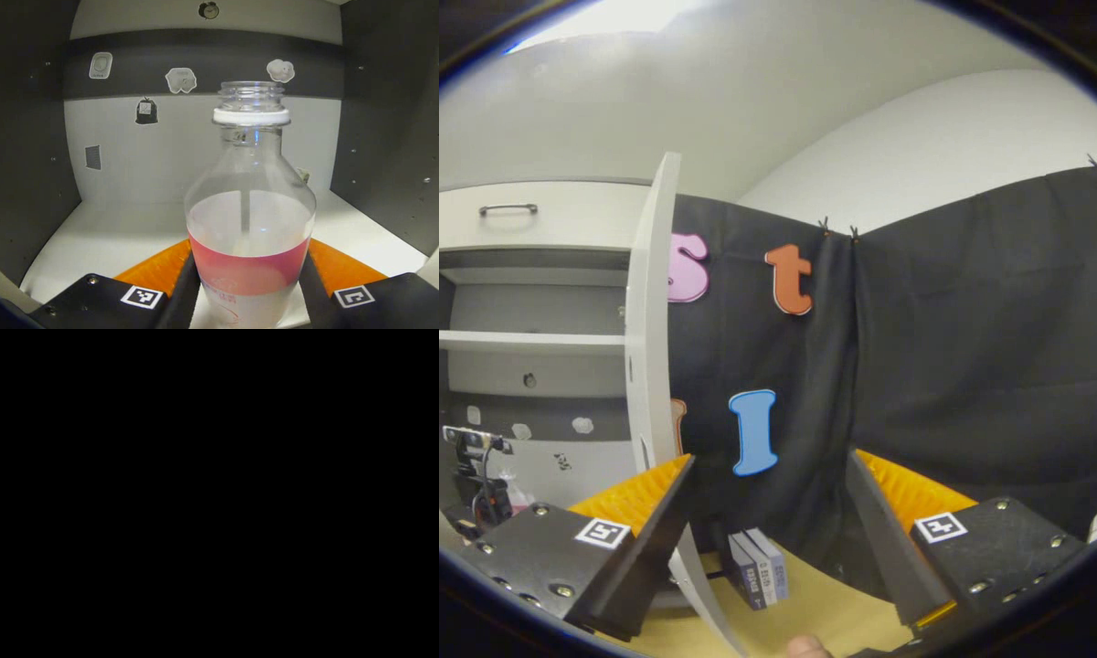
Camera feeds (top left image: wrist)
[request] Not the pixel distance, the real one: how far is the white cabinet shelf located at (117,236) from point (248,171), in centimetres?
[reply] Approx. 28.4 cm
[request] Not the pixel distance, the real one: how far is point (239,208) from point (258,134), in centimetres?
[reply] Approx. 3.6 cm
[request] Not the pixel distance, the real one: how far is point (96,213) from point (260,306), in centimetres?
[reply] Approx. 33.4 cm
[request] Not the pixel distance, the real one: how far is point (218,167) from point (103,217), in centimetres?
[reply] Approx. 32.2 cm
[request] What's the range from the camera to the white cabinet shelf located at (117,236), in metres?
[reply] Approx. 0.290 m
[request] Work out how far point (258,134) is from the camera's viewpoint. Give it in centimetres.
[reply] Approx. 9.0 cm
